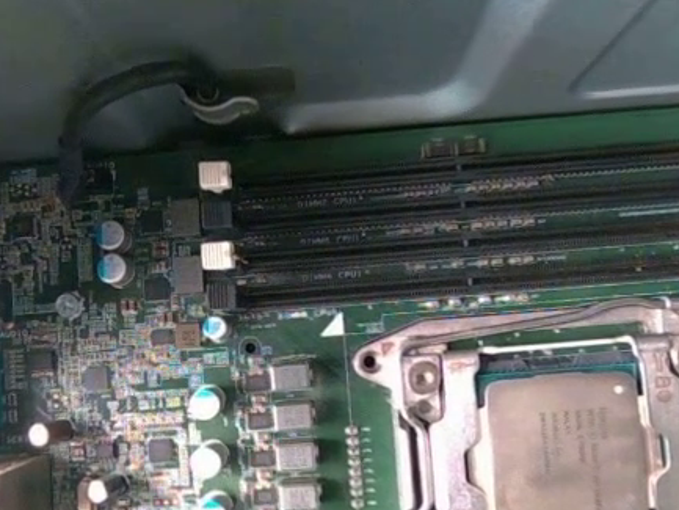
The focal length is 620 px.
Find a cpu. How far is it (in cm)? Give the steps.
Position in the image: (568, 460)
Opposite edges: (473, 464), (646, 456)
Size in pixels = sqrt((646 - 473)^2 + (464 - 456)^2) = 173 px
Real size: about 4.3 cm
Depth = focal length * real size / size in pixels = 620 * 4.3 / 173 = 15.4 cm
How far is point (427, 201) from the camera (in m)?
0.168
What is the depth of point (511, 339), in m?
0.165
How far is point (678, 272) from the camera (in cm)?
16.4
